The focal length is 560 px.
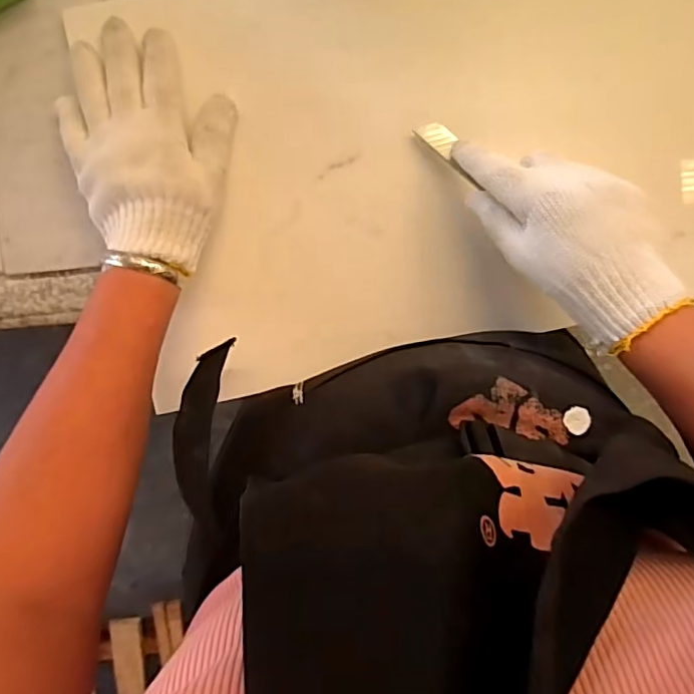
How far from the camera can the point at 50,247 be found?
428mm

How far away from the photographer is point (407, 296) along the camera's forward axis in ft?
1.39

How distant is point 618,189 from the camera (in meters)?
0.32

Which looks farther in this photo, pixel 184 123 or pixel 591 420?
pixel 184 123

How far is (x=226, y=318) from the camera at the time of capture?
0.42m

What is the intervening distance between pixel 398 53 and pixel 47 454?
0.35m

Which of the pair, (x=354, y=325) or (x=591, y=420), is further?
(x=354, y=325)

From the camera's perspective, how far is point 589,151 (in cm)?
42.0

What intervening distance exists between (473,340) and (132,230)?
23.8 centimetres

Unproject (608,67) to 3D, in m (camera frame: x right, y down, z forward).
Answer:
(0.207, -0.223, 0.402)

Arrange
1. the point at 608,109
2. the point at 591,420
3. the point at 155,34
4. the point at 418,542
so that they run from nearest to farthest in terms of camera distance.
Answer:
the point at 418,542
the point at 591,420
the point at 155,34
the point at 608,109

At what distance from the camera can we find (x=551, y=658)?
16.2 centimetres

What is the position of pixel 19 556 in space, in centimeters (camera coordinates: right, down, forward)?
(-15.4, 9.3, 29.5)

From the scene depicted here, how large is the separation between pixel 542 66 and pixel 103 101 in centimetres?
32.7

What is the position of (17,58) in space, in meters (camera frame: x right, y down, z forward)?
(-0.243, -0.217, 0.395)

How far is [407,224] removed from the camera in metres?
0.41

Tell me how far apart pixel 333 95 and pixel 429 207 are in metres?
0.11

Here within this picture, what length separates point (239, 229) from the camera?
40.9 cm

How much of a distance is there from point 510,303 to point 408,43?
0.21 metres

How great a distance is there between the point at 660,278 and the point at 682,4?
24.5 cm

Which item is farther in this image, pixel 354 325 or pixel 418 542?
pixel 354 325

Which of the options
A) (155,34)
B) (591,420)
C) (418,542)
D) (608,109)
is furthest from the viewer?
(608,109)

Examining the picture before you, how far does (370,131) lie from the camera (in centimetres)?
39.8
